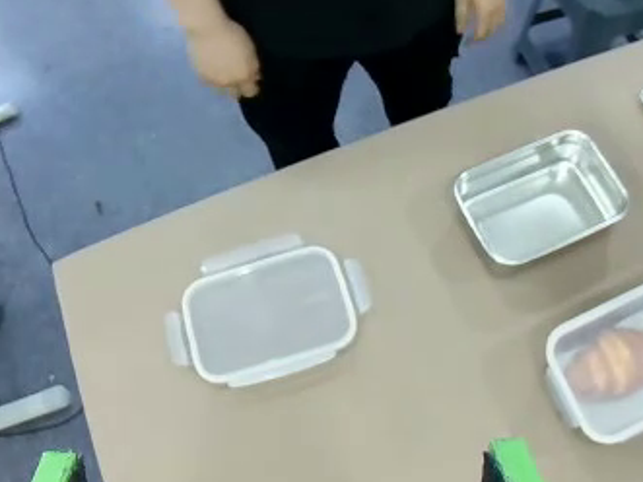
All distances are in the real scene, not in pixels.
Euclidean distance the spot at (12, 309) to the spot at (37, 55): 95 centimetres
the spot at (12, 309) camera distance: 181 centimetres
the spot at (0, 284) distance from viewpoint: 185 centimetres
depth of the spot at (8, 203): 197 centimetres
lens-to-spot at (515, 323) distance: 76 centimetres
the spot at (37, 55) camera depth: 224 centimetres
